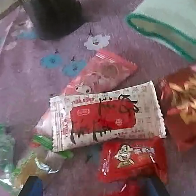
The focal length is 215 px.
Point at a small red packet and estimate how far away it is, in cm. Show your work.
Pixel: (132, 160)
Edge pixels: (100, 160), (166, 160)
Size in pixels = 166 − 100 = 66 px
Actual size ≈ 4.1 cm
Depth = focal length × actual size ÷ size in pixels = 215 × 4.1 ÷ 66 = 13.4 cm
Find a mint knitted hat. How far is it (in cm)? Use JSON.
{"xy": [184, 13], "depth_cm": 14.2}
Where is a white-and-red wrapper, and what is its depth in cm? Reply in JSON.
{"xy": [108, 120], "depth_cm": 13.7}
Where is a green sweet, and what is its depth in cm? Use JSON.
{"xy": [3, 144], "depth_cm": 16.3}
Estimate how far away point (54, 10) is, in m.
0.201
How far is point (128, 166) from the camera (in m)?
0.122
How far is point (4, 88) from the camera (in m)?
0.215
